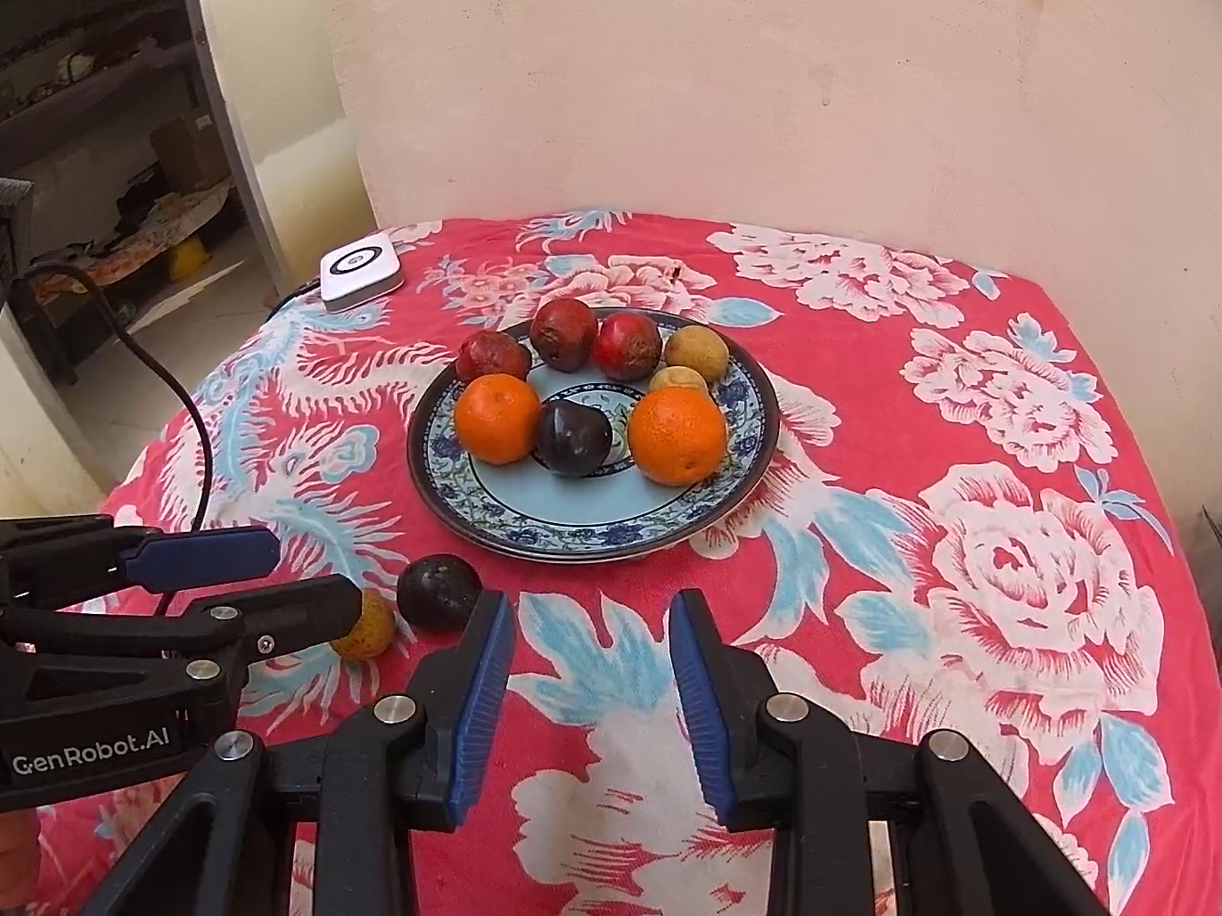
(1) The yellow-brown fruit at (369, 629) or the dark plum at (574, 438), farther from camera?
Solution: the dark plum
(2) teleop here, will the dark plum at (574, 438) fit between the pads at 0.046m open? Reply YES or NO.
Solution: YES
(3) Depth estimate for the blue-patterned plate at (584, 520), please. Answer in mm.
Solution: 191mm
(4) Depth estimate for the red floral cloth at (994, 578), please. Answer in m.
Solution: 0.155m
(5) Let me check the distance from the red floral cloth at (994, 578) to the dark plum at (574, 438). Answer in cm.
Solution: 16.2cm
